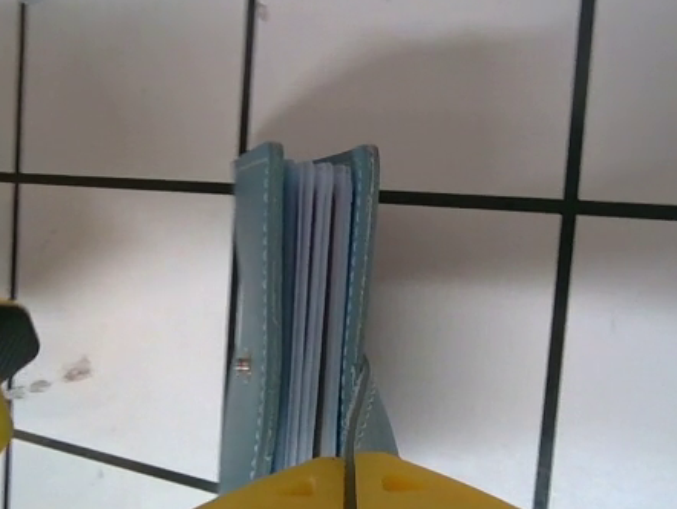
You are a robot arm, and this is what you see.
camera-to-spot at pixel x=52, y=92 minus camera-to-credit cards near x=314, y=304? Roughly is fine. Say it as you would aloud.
One hundred three millimetres
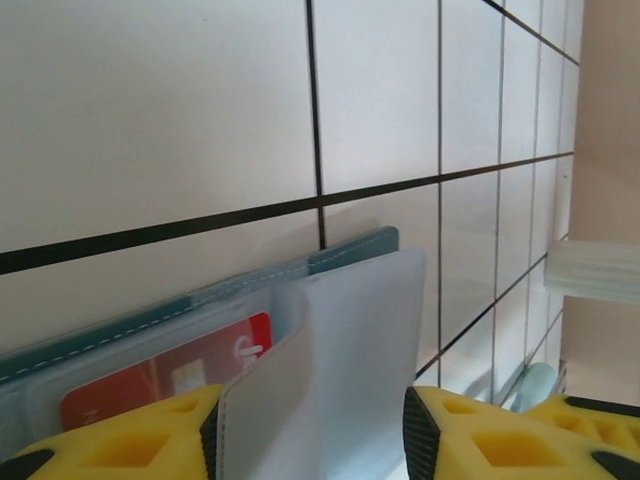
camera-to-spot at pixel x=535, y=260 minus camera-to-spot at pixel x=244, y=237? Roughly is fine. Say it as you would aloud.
Two hundred eighty-nine millimetres
